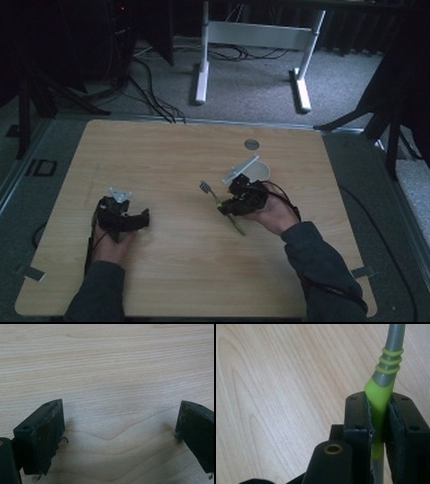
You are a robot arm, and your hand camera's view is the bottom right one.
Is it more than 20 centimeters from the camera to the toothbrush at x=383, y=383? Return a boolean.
False
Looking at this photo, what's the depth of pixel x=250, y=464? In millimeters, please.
I'd say 207 millimeters.
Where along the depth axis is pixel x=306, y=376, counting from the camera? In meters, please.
Maybe 0.215 meters.
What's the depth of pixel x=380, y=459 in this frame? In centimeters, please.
Around 9.8 centimeters.
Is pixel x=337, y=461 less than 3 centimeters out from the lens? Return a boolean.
False
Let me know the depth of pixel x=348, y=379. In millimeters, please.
Close to 205 millimeters.
